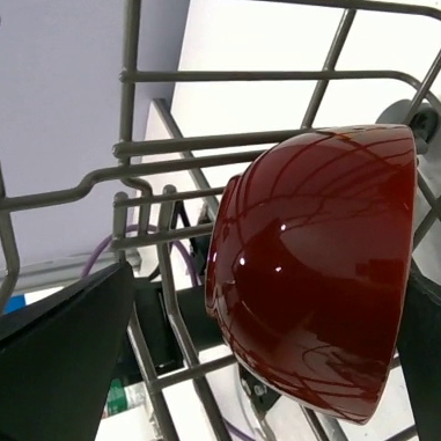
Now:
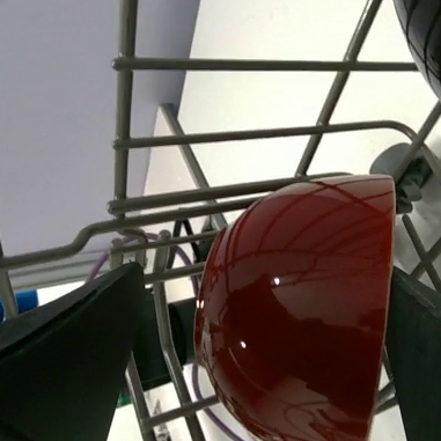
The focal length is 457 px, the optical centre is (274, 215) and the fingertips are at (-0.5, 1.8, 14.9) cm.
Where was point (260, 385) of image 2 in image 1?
[276, 332]
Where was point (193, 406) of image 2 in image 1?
[203, 368]
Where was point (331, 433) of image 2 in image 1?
[349, 373]
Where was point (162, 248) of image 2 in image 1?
[167, 203]
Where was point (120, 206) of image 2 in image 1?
[126, 149]
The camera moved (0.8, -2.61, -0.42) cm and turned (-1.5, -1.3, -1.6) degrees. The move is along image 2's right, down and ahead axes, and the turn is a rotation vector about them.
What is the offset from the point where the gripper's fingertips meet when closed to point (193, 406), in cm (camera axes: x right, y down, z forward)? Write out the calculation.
In image 1: (203, 368)
Lens distortion: small
Corrected for the turn = (203, 368) rotated by (1.5, 1.3, 1.6) degrees = (210, 352)
Shift in y = 352 − 406 = -54 px
Pixels from centre = 352 − 215 = 137 px
Depth = (focal length × move down − pixels from centre × move ahead) ÷ shift = (457 × (-2.61) − 137 × (-0.42)) ÷ (-54) = (-1192.77 − (-57.54)) ÷ (-54) = -1135.23 ÷ (-54) = 21.0 cm
Right of the camera = (x − centre x) × depth ÷ focal length = (193 − 274) × 21.0 ÷ 457 = -3.7 cm
Down from the camera = (y − centre y) × depth ÷ focal length = (406 − 215) × 21.0 ÷ 457 = 8.8 cm
Offset = (right, down, depth) − fingertips = (-3.7, 8.8, 21.0) − (-0.5, 1.8, 14.9) = (-3.2, 7.0, 6.1) cm
Between the fingers? no
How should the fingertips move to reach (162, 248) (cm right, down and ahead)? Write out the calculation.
In image 1: (167, 203)
Lens distortion: small
Corrected for the turn = (167, 203) rotated by (1.5, 1.3, 1.6) degrees = (178, 188)
Shift in y = 188 − 248 = -60 px
Pixels from centre = 188 − 215 = -27 px
Depth = (focal length × move down − pixels from centre × move ahead) ÷ shift = (457 × (-2.61) − (-27) × (-0.42)) ÷ (-60) = (-1192.77 − 11.34) ÷ (-60) = -1204.11 ÷ (-60) = 20.1 cm
Right of the camera = (x − centre x) × depth ÷ focal length = (162 − 274) × 20.1 ÷ 457 = -4.9 cm
Down from the camera = (y − centre y) × depth ÷ focal length = (248 − 215) × 20.1 ÷ 457 = 1.5 cm
Offset = (right, down, depth) − fingertips = (-4.9, 1.5, 20.1) − (-0.5, 1.8, 14.9) = (-4.4, -0.3, 5.2) cm
Between the fingers? no
